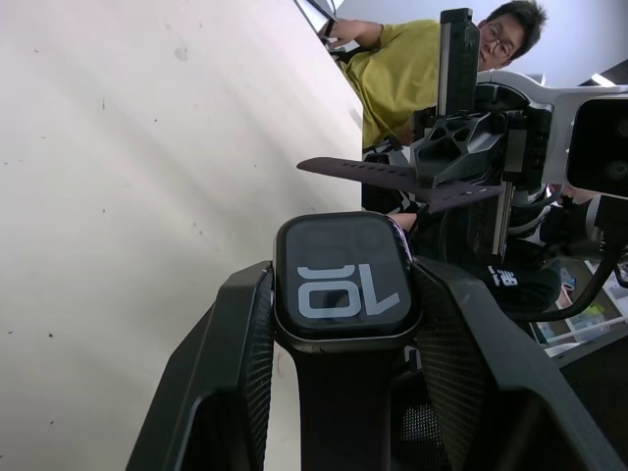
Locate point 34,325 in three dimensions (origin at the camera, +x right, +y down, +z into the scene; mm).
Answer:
(-70, 23, 96)

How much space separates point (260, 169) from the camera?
232 mm

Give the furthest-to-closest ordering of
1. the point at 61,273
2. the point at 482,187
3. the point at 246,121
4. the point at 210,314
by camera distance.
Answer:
the point at 246,121
the point at 482,187
the point at 61,273
the point at 210,314

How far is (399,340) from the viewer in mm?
83

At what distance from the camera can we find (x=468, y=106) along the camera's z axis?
0.150m

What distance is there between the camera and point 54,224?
0.365 feet

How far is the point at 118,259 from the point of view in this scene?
12.3cm

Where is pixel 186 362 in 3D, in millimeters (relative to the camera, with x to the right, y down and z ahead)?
(-21, 21, 63)

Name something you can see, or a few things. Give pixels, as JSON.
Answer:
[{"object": "yellow shirt", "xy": [403, 69]}]

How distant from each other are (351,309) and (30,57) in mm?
139

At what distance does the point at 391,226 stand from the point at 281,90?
0.850ft

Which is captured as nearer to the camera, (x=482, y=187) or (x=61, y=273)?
(x=61, y=273)

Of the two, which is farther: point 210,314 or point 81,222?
point 81,222

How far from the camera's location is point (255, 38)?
33.4 cm

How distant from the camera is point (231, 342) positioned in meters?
0.065

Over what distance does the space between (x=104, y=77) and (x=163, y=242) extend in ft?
0.248

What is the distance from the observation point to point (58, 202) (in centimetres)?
11.5

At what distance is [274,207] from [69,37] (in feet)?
0.397
